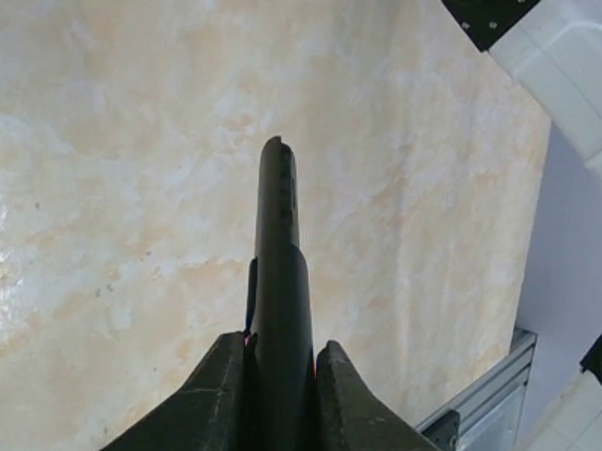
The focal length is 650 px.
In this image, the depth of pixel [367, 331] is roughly 54.7 cm.
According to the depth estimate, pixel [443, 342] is 66.5 cm from the camera.
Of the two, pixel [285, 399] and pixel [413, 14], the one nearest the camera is pixel [285, 399].
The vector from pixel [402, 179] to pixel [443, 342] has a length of 22.0 cm.
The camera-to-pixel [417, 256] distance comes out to 57.8 cm.
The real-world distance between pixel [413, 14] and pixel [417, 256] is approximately 20.5 cm.
